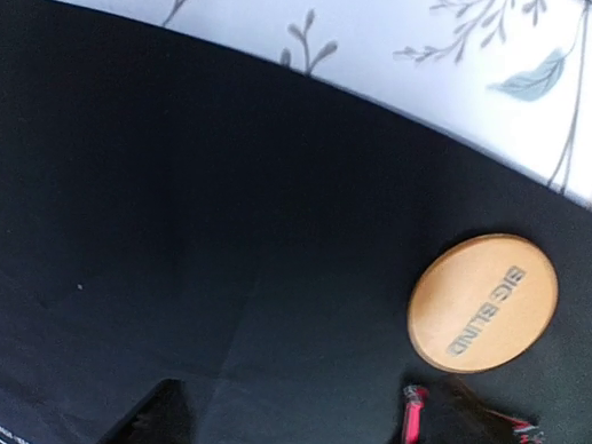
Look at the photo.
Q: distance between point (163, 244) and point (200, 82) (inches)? ~2.0 inches
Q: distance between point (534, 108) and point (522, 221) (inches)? ~1.3 inches
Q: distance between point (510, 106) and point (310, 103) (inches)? ~2.2 inches
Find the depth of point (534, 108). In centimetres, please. ~9.3 centimetres
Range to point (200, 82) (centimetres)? ~10.1 centimetres
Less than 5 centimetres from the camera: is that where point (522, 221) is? No
